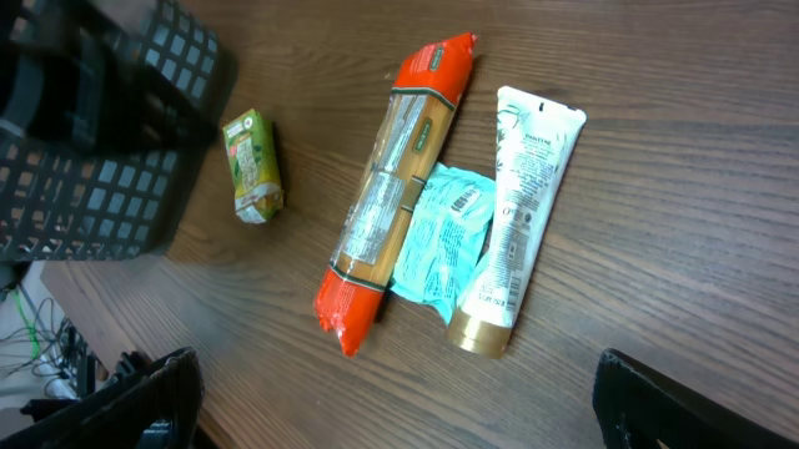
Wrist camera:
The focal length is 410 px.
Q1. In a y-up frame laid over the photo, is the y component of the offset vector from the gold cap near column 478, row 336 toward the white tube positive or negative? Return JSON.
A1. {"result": "positive"}

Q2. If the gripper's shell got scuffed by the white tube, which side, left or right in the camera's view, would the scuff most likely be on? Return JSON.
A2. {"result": "right"}

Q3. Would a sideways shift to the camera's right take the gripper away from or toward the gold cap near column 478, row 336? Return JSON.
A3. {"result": "toward"}

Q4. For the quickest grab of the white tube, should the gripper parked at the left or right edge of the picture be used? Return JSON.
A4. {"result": "right"}

